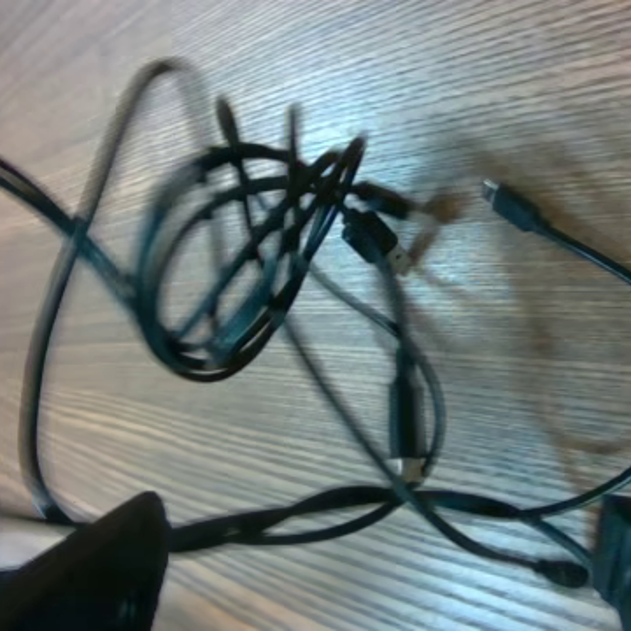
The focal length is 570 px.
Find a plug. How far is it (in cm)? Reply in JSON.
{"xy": [367, 233], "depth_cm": 23.0}
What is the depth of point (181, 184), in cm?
30.7
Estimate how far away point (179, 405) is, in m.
0.33
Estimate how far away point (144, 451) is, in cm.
36.2
